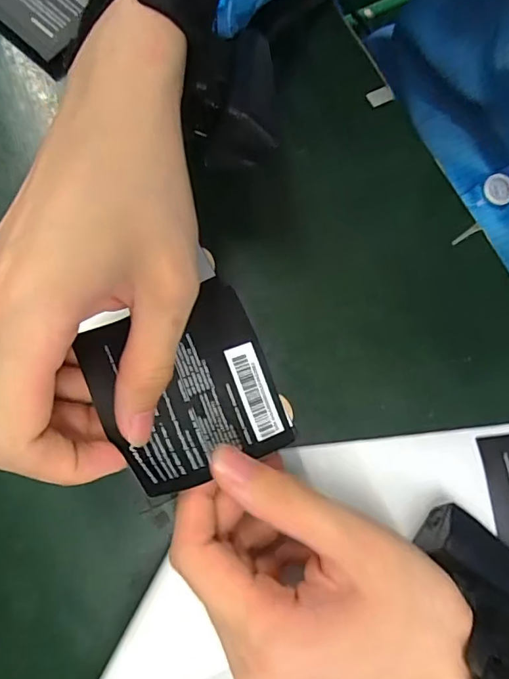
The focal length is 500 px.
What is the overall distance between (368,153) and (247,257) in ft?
0.34

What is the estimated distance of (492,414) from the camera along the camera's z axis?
280 millimetres

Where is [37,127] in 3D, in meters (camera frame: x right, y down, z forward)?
(-0.130, -0.127, 0.286)

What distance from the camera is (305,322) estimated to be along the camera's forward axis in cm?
28.3

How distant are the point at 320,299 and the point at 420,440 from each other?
0.304ft

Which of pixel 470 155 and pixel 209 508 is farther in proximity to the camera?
pixel 470 155

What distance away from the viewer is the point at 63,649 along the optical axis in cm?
23.8

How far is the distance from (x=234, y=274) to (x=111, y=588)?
0.18 meters

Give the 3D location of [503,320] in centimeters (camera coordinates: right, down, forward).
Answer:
(14.0, -1.1, 29.6)

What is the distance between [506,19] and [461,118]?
7.4 centimetres

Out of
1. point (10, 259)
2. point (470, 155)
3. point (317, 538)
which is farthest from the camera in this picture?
point (470, 155)

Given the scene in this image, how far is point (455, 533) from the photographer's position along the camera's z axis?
0.24m

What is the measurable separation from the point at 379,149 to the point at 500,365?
0.15 metres

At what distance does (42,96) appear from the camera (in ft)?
0.95

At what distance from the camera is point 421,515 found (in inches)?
10.26

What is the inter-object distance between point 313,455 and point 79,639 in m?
0.15

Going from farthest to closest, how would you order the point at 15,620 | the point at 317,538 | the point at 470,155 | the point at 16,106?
the point at 470,155, the point at 16,106, the point at 15,620, the point at 317,538

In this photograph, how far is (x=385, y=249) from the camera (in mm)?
299

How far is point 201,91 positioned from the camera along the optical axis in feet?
0.69

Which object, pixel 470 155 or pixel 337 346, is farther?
pixel 470 155

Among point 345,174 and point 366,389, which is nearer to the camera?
point 366,389

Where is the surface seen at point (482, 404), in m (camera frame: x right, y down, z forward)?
(0.122, 0.035, 0.282)

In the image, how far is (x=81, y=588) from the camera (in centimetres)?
24.5
